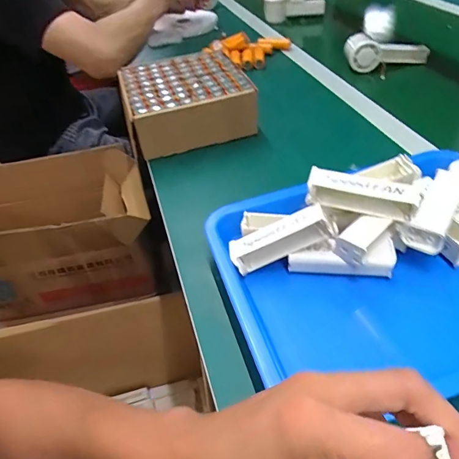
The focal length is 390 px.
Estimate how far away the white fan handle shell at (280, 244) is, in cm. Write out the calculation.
Edges: (231, 261), (326, 218)
Real size ≈ 10.4 cm
Size in pixels = √((326 - 231)² + (261 - 218)²) = 104 px
Depth = focal length × real size / size in pixels = 390 × 10.4 / 104 = 39.0 cm
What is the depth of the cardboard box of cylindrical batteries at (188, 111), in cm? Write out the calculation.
Edges: (129, 116), (255, 86)
Real size ≈ 21.1 cm
Size in pixels = √((255 - 129)² + (116 - 86)²) = 130 px
Depth = focal length × real size / size in pixels = 390 × 21.1 / 130 = 63.3 cm
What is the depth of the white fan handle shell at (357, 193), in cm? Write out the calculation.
Edges: (306, 183), (418, 205)
Real size ≈ 11.0 cm
Size in pixels = √((418 - 306)² + (205 - 183)²) = 114 px
Depth = focal length × real size / size in pixels = 390 × 11.0 / 114 = 37.6 cm
